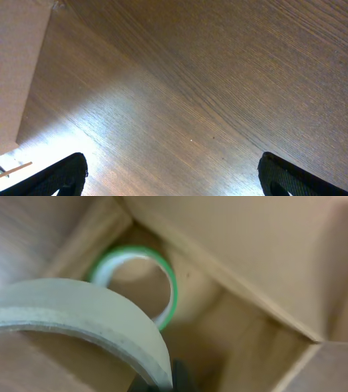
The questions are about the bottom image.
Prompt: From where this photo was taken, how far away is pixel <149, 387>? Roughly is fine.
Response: Maybe 7 cm.

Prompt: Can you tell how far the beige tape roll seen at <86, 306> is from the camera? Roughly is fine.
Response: Roughly 7 cm from the viewpoint.

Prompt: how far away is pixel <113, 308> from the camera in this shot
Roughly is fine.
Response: It's roughly 8 cm from the lens.

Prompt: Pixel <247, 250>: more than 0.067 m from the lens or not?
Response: Yep

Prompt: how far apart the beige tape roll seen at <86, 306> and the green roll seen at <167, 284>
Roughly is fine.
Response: Just about 19 cm.

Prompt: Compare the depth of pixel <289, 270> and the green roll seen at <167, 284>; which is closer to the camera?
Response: It looks like pixel <289, 270> is nearer.

